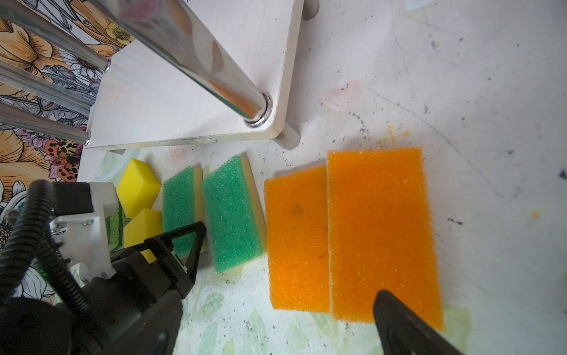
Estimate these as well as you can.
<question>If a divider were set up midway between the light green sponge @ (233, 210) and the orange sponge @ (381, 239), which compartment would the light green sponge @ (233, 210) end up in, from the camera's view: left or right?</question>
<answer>Left.</answer>
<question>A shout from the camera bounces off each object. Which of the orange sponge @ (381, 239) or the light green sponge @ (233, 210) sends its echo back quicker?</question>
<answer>The orange sponge.</answer>
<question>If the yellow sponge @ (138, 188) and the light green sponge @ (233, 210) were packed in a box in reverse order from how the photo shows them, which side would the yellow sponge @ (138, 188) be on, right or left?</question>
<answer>Right.</answer>
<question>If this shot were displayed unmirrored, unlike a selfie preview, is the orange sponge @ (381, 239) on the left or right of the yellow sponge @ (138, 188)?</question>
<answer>Right.</answer>
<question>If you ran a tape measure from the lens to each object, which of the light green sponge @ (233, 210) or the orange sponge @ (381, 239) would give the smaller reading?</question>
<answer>The orange sponge.</answer>
